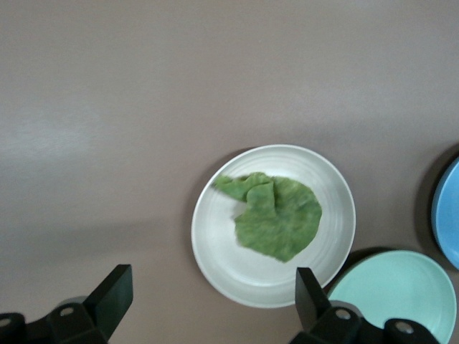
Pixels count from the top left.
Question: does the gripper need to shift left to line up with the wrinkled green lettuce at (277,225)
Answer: no

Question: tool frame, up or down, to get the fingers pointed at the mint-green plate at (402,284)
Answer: You'd move down.

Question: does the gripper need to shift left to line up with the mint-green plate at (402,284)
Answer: no

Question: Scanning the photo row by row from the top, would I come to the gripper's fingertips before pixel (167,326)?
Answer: Yes.

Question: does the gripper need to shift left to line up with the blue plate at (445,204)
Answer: no

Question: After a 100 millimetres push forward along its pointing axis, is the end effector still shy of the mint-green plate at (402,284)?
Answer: yes

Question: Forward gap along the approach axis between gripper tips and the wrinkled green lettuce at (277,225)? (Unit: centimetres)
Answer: Still 17.1 centimetres.

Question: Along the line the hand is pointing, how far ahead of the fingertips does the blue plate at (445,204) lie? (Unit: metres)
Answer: The blue plate at (445,204) is 0.204 metres ahead.

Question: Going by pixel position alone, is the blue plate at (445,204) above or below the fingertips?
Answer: In the photo, the blue plate at (445,204) is above the fingertips.

